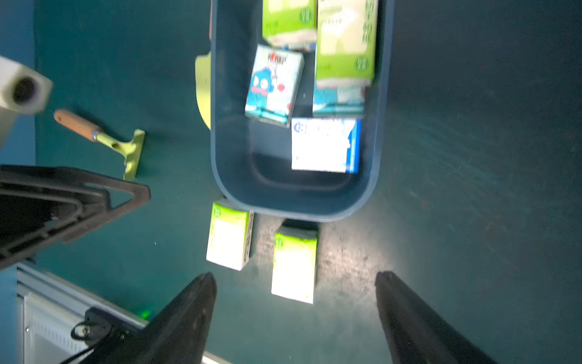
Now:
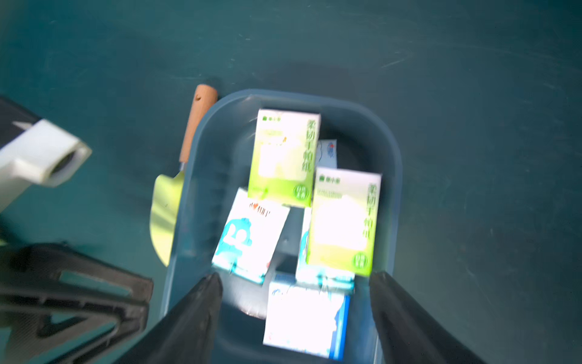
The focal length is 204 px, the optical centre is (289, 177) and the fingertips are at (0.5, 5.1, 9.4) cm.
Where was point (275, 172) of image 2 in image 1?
[282, 4]
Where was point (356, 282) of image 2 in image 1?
[365, 102]
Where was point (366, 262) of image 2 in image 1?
[368, 64]
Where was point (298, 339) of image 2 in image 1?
[319, 161]
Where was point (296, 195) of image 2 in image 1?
[302, 20]
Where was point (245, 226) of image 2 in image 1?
[266, 75]
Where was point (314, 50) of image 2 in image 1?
out of view
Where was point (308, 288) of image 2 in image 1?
[323, 118]
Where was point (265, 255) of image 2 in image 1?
[285, 97]
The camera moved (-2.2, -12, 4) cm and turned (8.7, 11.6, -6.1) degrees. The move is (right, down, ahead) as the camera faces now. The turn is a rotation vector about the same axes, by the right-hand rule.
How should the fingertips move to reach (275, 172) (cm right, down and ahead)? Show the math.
Same point in image 1: (282, 4)
Lens distortion: small, but non-square pixels can throw off triangulation
Depth by eye ≈ 16.9 cm
Right of the camera = (x − centre x) × depth / focal length = (275 − 289) × 16.9 / 204 = -1.2 cm
Down from the camera = (y − centre y) × depth / focal length = (172 − 177) × 16.9 / 204 = -0.4 cm
From the fingertips = (right, down, depth) − fingertips = (-1.2, -0.4, 16.9) − (0.5, 5.1, 9.4) = (-1.7, -5.5, 7.5) cm
Would closing now pinch that exact spot? no
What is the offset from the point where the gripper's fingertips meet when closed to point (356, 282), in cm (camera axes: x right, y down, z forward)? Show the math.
Same point in image 1: (365, 102)
Lens distortion: small, but non-square pixels can throw off triangulation
Depth by eye ≈ 18.9 cm
Right of the camera ≈ 6.2 cm
Down from the camera ≈ 9.1 cm
From the fingertips = (right, down, depth) − fingertips = (6.2, 9.1, 18.9) − (0.5, 5.1, 9.4) = (5.7, 4.0, 9.5) cm
Would closing now pinch that exact spot? no
